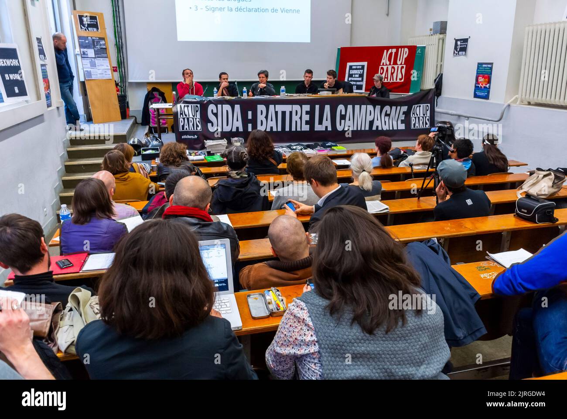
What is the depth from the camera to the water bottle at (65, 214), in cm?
353.1
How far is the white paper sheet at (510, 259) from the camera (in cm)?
231.8
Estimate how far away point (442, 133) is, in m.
4.344
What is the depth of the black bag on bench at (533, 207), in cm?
288.1
